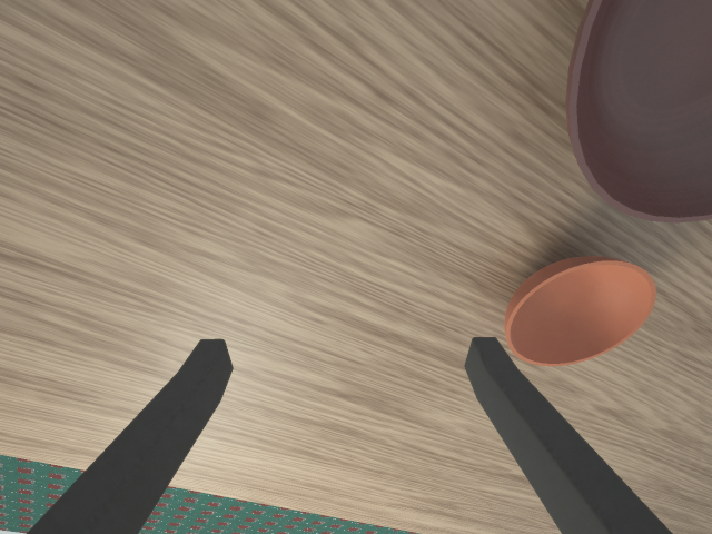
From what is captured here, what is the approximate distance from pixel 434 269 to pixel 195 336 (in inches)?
7.94

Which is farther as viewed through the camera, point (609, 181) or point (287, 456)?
point (287, 456)

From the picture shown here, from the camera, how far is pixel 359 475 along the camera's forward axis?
1.347 ft

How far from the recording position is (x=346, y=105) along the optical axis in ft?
0.560

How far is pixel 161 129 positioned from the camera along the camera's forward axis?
0.575 feet

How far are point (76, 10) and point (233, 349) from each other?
23.0cm

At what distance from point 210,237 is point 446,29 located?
180 millimetres

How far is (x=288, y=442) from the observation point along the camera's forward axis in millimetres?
361

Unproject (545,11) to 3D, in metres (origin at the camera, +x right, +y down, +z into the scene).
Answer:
(0.090, -0.121, 0.150)

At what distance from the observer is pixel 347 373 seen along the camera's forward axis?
0.969 feet

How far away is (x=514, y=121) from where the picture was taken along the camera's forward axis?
177 mm

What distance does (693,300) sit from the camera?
10.05 inches

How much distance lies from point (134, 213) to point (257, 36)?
0.131 metres

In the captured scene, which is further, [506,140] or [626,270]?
[626,270]

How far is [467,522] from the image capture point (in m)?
0.510

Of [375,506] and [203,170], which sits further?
[375,506]

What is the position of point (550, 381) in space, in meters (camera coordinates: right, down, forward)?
(0.189, 0.111, 0.309)
